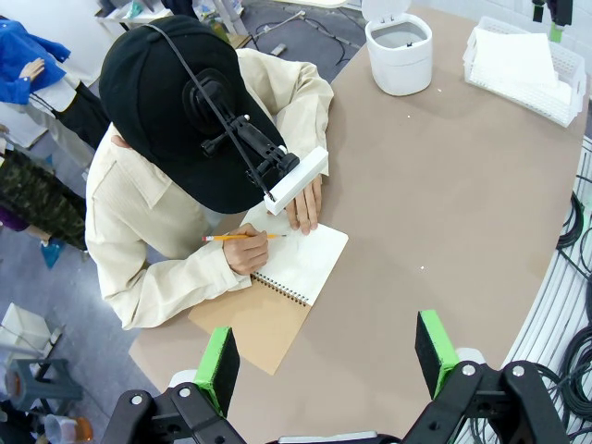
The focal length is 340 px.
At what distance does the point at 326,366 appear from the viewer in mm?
516

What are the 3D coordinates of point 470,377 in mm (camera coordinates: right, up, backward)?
(53, -46, -86)

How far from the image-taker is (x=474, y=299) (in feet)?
1.623

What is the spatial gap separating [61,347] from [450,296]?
6.942 feet

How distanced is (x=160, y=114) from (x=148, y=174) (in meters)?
0.185

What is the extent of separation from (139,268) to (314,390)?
385mm

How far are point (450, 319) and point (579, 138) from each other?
0.512 metres

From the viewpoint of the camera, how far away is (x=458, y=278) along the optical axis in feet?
1.687

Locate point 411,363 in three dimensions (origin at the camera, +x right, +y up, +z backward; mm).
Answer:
(184, -217, -485)

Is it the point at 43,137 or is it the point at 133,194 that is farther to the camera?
the point at 43,137

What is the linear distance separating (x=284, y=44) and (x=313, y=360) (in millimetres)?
2210

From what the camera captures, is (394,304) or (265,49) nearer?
(394,304)

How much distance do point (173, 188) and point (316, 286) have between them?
1.031ft

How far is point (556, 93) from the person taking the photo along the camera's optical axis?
576 mm

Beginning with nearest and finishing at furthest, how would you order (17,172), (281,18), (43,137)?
(17,172), (281,18), (43,137)

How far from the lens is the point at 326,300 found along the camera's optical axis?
55.7 cm

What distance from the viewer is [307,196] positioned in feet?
1.919

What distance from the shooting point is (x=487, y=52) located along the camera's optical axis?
0.659 metres

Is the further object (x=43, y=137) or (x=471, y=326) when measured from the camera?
(x=43, y=137)

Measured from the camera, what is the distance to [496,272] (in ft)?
1.639

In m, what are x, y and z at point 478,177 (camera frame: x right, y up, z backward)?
(0.346, 0.094, -0.568)

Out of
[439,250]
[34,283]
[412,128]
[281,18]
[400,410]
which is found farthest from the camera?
[281,18]

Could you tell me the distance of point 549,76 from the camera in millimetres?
595
